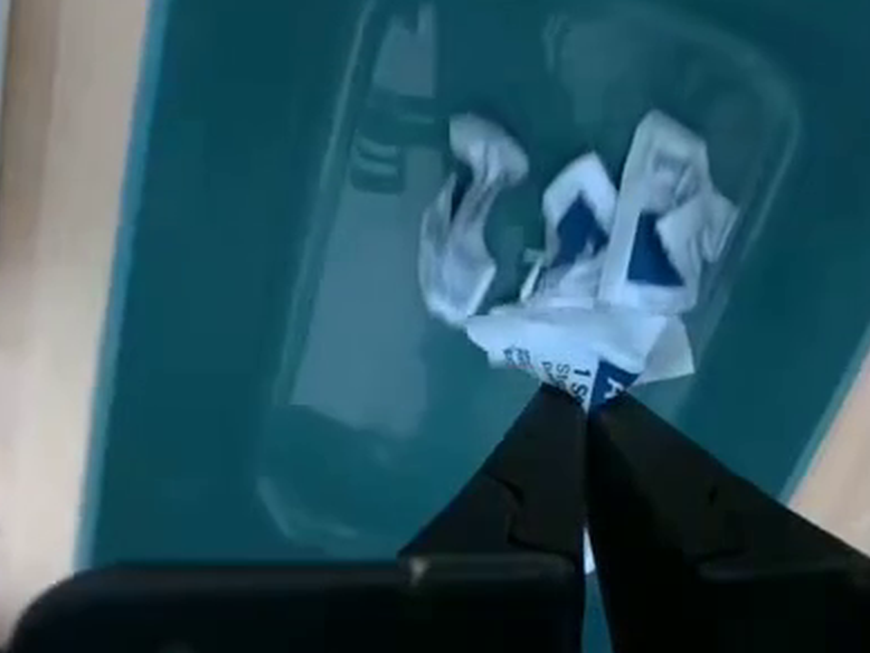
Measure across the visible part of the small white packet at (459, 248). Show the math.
True size ≈ 5.2 cm
Endpoints: (440, 316), (494, 127)
Apparent size = sqrt((494 - 440)^2 + (316 - 127)^2) = 197 px
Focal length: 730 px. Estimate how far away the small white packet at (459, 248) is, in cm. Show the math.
Distance from the camera = focal length * true size / apparent size = 730 * 5.2 / 197 = 19.3 cm
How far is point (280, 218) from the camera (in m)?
0.181
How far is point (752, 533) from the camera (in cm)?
6.2
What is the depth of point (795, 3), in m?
0.159
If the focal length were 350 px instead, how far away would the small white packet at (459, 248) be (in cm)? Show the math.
Distance from the camera = focal length * true size / apparent size = 350 * 5.2 / 197 = 9.2 cm
